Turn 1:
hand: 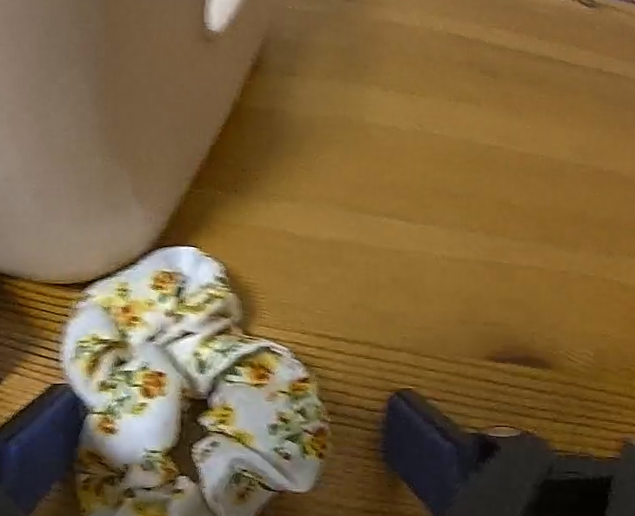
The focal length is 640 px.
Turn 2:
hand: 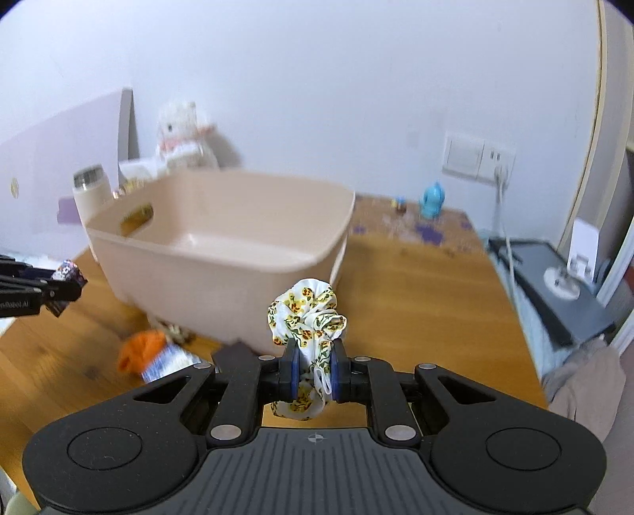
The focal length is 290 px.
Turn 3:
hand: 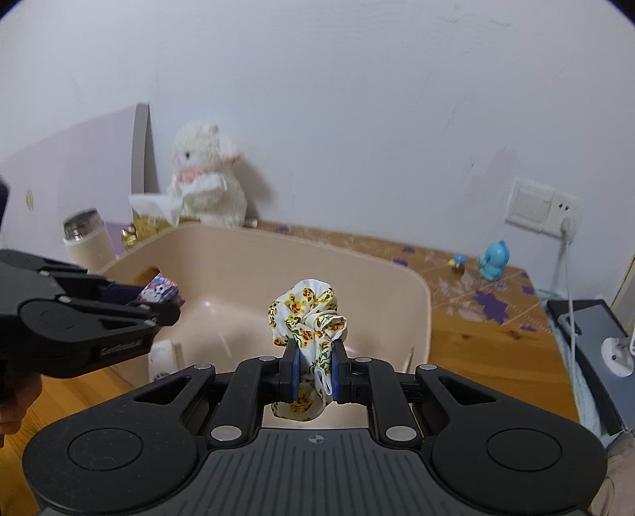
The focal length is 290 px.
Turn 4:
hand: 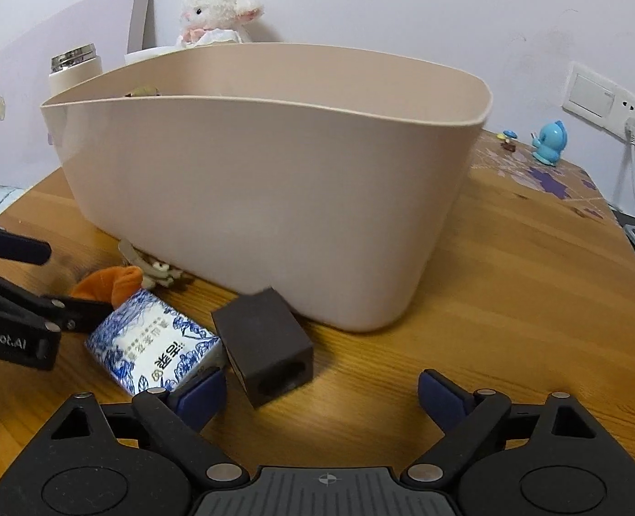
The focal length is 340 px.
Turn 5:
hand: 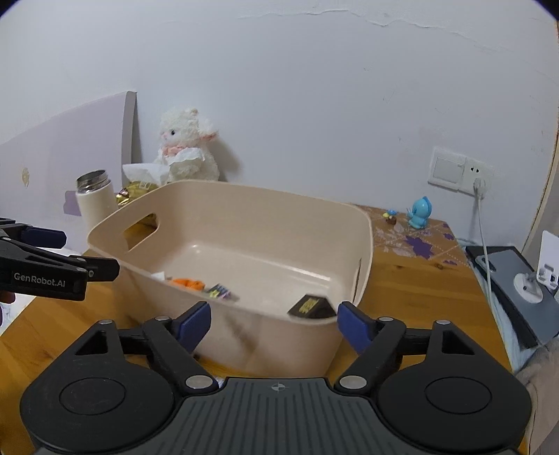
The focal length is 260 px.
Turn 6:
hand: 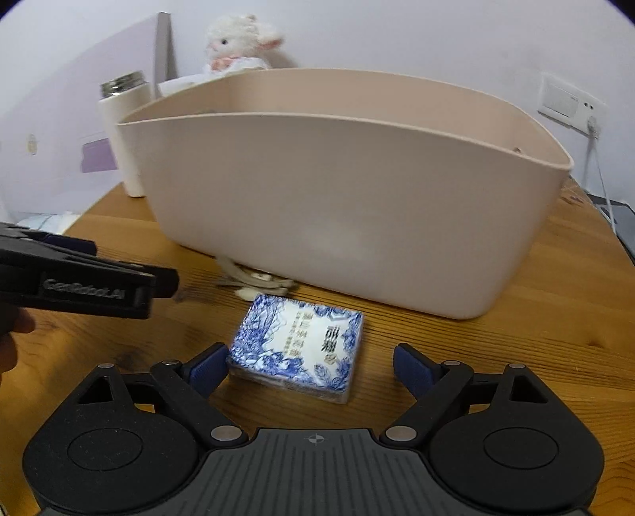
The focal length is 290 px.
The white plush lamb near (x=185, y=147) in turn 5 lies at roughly 54 centimetres from the camera.
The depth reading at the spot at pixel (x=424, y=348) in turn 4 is 18 centimetres.
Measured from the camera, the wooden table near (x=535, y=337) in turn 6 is 17 centimetres away.
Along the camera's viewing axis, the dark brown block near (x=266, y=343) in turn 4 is 14 centimetres out.
